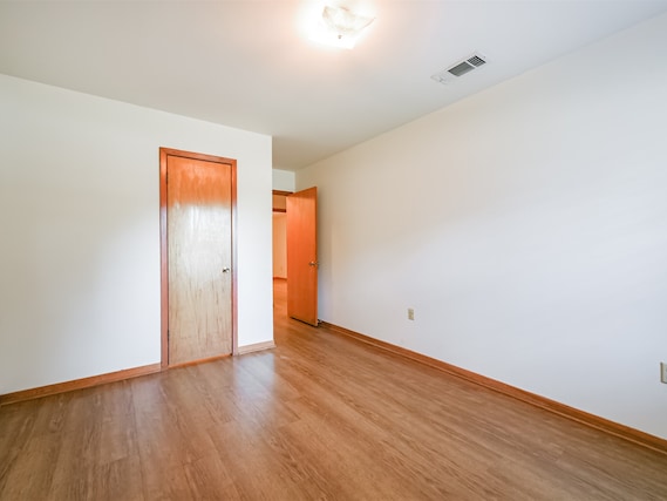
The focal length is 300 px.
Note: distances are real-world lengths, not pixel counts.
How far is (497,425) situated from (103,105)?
3992 millimetres

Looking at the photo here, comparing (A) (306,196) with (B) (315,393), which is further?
(A) (306,196)

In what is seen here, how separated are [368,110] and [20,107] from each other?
2.88 meters

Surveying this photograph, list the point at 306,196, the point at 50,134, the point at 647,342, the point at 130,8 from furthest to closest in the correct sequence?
the point at 306,196 → the point at 50,134 → the point at 647,342 → the point at 130,8

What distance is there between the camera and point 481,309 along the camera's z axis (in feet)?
8.88

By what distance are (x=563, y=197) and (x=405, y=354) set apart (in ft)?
6.74

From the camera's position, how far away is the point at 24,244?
2203 mm

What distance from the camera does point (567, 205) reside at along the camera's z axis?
7.24 ft

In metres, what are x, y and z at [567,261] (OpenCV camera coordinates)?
(1.65, 0.07, 2.22)

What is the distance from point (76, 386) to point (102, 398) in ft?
1.12

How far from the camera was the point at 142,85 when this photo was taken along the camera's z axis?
2337 millimetres

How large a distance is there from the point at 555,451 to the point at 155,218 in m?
3.47

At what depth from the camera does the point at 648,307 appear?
1.91m

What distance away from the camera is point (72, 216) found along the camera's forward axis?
239cm

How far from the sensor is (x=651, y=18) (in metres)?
1.88

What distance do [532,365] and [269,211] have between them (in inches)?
115

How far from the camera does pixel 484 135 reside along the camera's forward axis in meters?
2.65

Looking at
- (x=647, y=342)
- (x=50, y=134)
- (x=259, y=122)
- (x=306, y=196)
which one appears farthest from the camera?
(x=306, y=196)

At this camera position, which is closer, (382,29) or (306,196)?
(382,29)

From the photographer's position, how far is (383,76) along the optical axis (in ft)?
7.71

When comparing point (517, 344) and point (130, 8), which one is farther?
point (517, 344)

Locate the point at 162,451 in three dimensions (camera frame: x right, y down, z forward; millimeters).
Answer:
(-1007, 1173, 1702)

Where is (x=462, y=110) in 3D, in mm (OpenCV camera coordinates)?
(1163, -1273, 2804)
